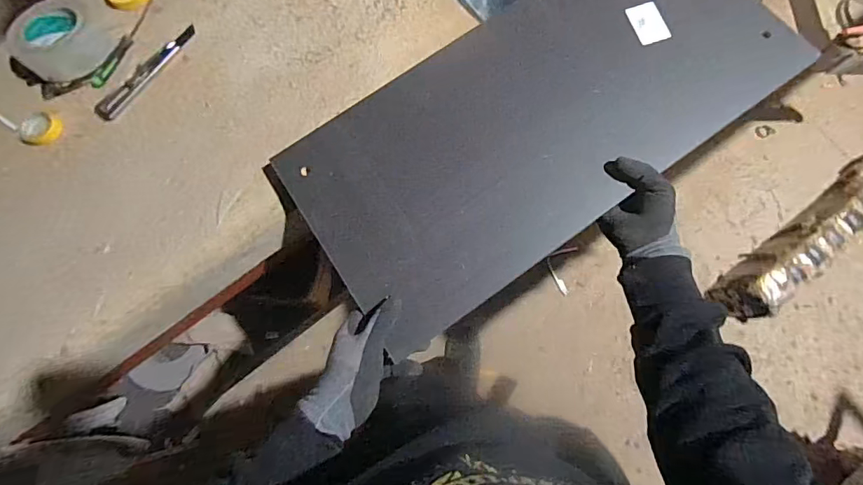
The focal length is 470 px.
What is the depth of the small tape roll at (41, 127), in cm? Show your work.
Edges: (18, 129), (63, 129)
Real span ≈ 6.4 cm
Span in pixels = 63 - 18 = 45 px
Distance from the camera = focal length × real span / span in pixels = 470 × 6.4 / 45 = 66.8 cm
